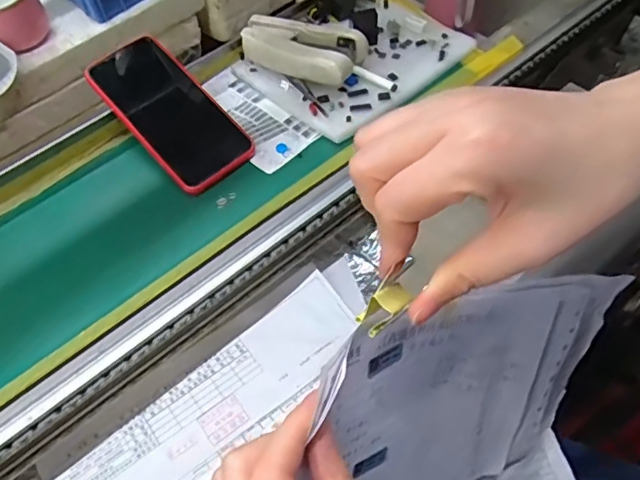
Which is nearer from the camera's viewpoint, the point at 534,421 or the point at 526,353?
the point at 526,353

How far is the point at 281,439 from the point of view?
202 mm

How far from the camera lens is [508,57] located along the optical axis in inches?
21.02

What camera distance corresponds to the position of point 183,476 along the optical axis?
0.418 meters

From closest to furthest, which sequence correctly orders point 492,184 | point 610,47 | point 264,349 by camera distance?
point 492,184 → point 264,349 → point 610,47

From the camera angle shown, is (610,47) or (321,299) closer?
(321,299)

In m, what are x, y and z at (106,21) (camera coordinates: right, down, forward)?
(-0.219, -0.224, 0.529)

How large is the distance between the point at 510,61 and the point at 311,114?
0.209 meters

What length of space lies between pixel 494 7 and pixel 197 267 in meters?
0.637

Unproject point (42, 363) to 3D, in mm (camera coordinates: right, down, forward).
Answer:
(-193, 87, 357)

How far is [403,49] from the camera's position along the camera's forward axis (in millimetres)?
532

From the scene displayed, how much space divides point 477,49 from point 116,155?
0.364 metres

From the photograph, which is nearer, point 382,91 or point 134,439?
point 134,439

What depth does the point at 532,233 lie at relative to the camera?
20.5 centimetres

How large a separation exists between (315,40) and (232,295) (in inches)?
9.92

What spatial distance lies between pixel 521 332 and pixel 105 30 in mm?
479

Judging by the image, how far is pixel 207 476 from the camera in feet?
1.356

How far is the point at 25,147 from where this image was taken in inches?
21.11

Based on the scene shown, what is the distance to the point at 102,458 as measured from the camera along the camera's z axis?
0.428 meters

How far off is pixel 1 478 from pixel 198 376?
166 mm

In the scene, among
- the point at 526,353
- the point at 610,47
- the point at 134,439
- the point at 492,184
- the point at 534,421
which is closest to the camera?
the point at 492,184

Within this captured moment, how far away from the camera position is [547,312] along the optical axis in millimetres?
349

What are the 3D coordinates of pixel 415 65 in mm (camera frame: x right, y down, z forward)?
(90, -167, 515)
